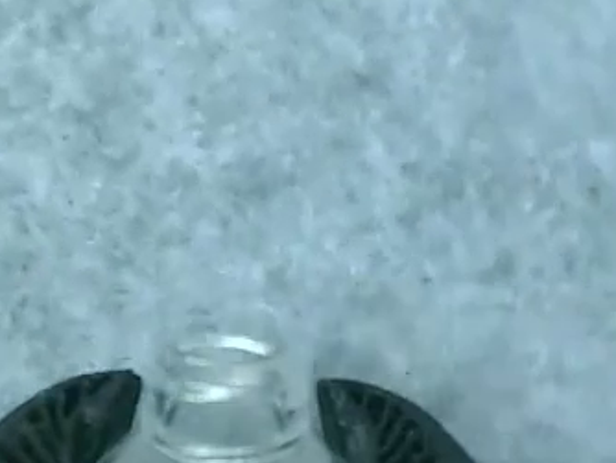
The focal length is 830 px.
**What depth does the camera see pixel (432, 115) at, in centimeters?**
Approx. 11.7 centimeters.

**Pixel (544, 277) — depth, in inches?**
Approx. 4.8 inches.

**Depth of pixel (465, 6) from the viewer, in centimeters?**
Approx. 11.4 centimeters.

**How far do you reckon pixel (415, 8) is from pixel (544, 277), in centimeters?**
Approx. 4.2 centimeters.

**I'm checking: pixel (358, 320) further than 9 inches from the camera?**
No.

